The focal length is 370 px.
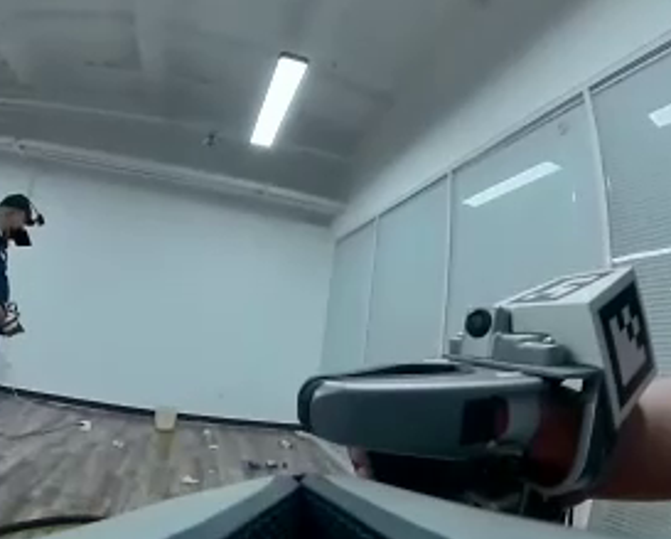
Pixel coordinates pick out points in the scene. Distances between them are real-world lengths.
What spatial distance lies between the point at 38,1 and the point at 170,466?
168.55 inches

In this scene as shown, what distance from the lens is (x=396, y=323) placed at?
116.39 inches

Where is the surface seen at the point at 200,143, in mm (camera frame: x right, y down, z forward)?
(-1563, -1511, 4128)

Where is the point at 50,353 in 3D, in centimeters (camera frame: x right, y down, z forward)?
(-314.7, 89.0, 334.7)

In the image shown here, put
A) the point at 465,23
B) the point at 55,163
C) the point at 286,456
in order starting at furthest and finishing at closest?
the point at 55,163 → the point at 286,456 → the point at 465,23

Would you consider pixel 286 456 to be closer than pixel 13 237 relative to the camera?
No

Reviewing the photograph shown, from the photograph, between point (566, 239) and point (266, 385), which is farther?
point (266, 385)

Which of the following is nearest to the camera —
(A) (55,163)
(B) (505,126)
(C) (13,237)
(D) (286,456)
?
(C) (13,237)

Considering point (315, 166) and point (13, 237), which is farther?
point (315, 166)

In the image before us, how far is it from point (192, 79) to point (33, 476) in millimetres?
3949

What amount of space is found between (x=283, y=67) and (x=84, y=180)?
296.3 centimetres

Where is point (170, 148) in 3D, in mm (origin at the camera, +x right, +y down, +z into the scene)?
(-1876, -1436, 3986)

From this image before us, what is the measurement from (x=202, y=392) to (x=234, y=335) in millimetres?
764

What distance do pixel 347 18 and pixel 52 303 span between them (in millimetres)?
4148

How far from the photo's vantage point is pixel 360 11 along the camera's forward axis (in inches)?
110.55

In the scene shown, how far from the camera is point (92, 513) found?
1474 millimetres

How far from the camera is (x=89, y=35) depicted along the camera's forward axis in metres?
2.944

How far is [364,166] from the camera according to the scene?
4.155 m

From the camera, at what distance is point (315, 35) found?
310.7 cm

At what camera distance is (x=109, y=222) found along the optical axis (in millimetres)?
3843

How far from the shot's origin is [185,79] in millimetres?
3685

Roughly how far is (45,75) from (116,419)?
13.241 ft

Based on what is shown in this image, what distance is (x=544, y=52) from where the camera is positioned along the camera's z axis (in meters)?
1.897
